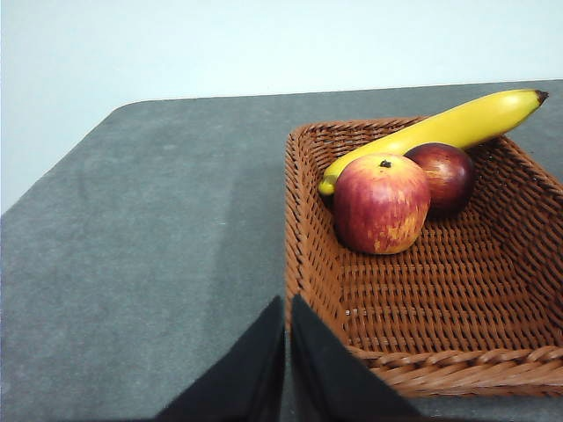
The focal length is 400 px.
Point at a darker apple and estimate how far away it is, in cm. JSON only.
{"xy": [448, 174], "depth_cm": 30.8}
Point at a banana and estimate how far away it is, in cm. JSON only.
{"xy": [441, 133], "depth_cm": 34.4}
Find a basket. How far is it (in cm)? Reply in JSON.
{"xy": [493, 290], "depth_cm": 27.5}
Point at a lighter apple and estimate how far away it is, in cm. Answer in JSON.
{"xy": [381, 203], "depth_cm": 27.1}
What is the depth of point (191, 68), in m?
0.660
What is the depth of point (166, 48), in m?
0.644
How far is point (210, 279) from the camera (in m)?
0.305
